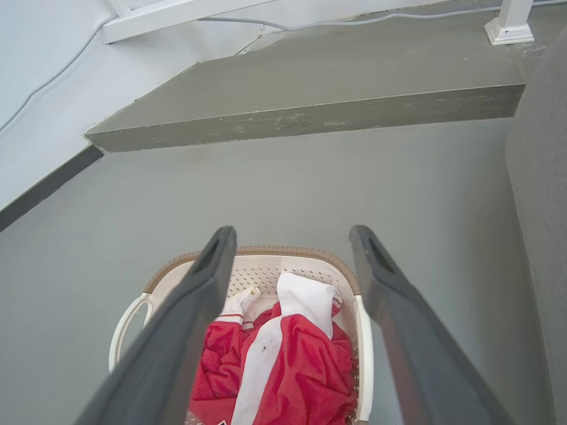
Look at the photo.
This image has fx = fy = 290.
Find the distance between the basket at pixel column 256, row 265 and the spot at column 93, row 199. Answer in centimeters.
Somewhere around 57.9 centimeters.

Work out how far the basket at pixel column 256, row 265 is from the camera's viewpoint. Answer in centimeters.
About 39.3 centimeters.

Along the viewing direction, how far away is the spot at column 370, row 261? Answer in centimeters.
It's about 9.1 centimeters away.

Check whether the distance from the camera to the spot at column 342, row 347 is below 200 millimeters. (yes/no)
no

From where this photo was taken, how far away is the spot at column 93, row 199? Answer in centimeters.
Looks like 73.9 centimeters.

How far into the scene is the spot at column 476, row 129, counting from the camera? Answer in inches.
About 20.6 inches from the camera.

